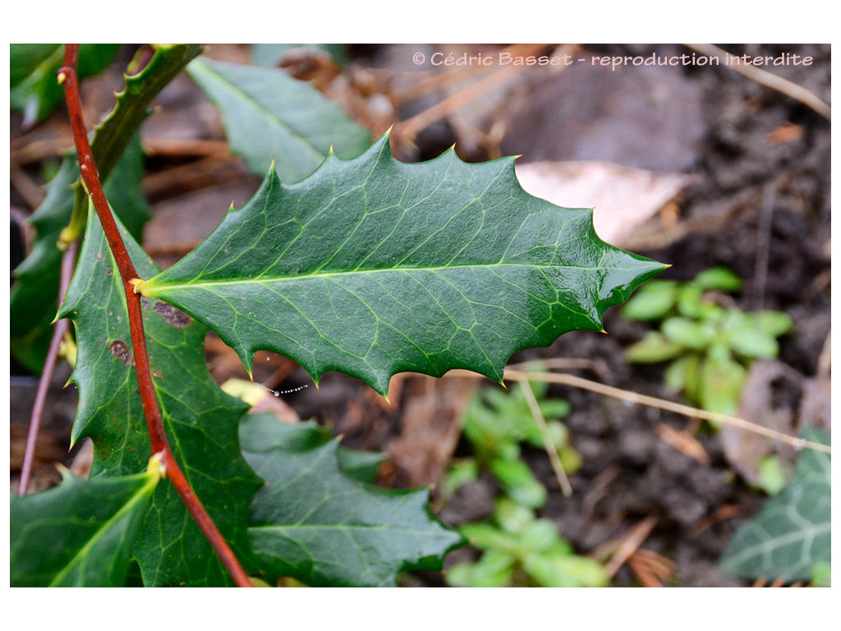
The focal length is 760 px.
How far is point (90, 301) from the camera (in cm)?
11.7
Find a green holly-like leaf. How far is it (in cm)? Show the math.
Position in the image: (399, 271)
Endpoints: (139, 287), (660, 267)
Size in the image = √((660 - 139)² + (287 - 267)²) = 521 px
True size ≈ 8.0 cm
Distance = focal length · true size / size in the image = 760 · 8.0 / 521 = 11.7 cm
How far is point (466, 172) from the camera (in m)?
0.12
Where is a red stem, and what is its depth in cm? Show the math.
Position in the image: (135, 325)
Endpoints: (67, 43), (236, 582)
Size in the image = √((236 - 67)² + (582 - 43)²) = 565 px
True size ≈ 8.6 cm
Distance = focal length · true size / size in the image = 760 · 8.6 / 565 = 11.6 cm
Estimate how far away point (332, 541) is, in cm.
14.5
